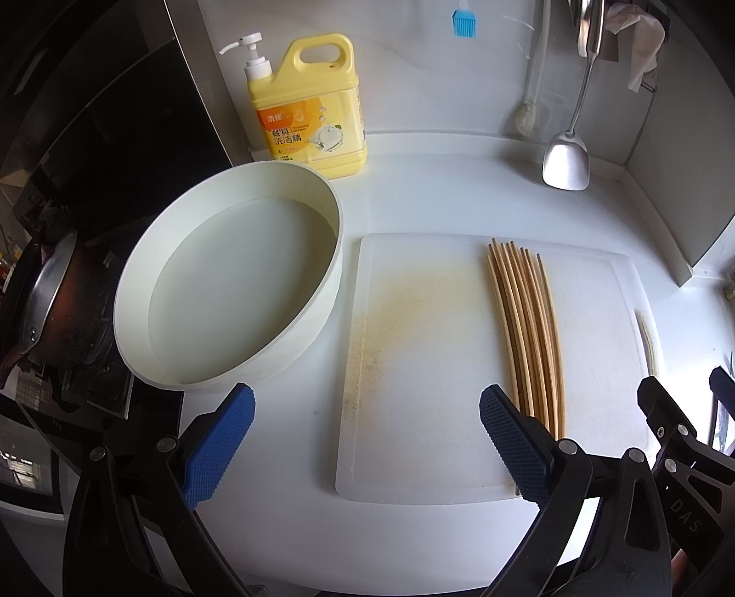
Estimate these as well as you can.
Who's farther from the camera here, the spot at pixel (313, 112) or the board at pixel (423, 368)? spot at pixel (313, 112)
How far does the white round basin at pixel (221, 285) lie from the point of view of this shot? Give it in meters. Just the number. 0.288
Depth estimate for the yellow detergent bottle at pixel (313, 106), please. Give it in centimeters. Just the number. 27.5
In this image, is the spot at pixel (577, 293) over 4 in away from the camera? Yes
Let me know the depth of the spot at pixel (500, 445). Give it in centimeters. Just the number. 8.6
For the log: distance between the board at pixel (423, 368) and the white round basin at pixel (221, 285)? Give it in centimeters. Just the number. 23.3
